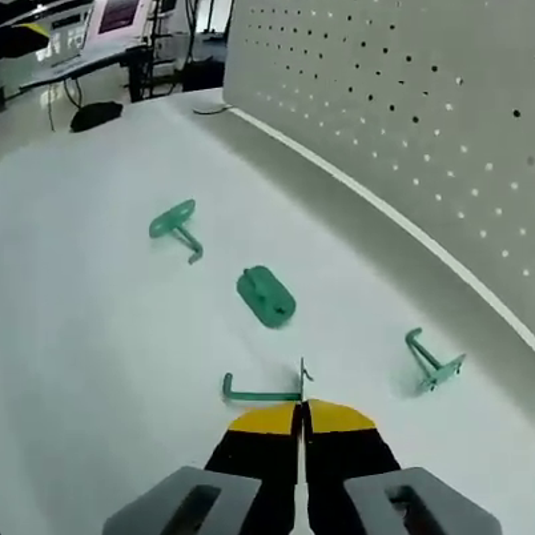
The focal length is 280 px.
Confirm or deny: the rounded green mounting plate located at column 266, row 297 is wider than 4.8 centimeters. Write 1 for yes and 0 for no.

0

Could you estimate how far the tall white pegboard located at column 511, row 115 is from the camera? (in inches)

5.5 inches

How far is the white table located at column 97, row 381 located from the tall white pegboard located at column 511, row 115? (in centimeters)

32.4 centimeters

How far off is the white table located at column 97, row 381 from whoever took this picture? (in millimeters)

120 millimeters

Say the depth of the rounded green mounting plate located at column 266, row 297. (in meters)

0.172 meters

